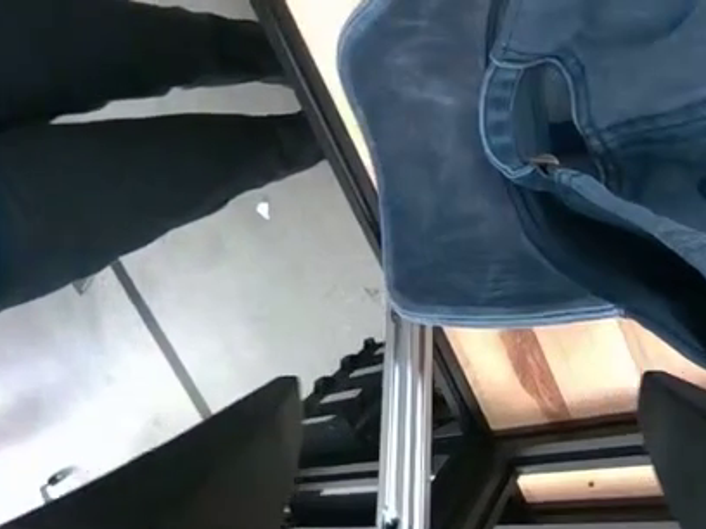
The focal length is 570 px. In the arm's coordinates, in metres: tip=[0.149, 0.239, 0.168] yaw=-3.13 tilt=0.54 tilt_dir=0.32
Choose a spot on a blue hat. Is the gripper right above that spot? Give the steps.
Blue hat: pixel (642, 149)
Going straight down, the gripper lands at: (624, 218)
Error right in the image ≈ -0.005 m, ignoring height (the point only appears right of the landing spot because of the viewpoint)
Error up in the image ≈ 0.015 m
Image right, in the arm's axes = (cos(yaw), sin(yaw)) = (cos(-3.13), sin(-3.13)) = (-1.000, -0.012)
Image up, in the arm's axes = (-sin(yaw), cos(yaw)) = (0.012, -1.000)
Move = error right × image right + error up × image up = -0.005 × (-1.000, -0.012) + 0.015 × (0.012, -1.000) = (0.005, -0.015) m
Target = tip + move = (0.149, 0.239) + (0.005, -0.015) = (0.154, 0.224) m
Distance to move = √(0.005² + (-0.015)²) = 0.016 m
Lined up (within 0.02 m)? 0.016 < 0.02, so yes
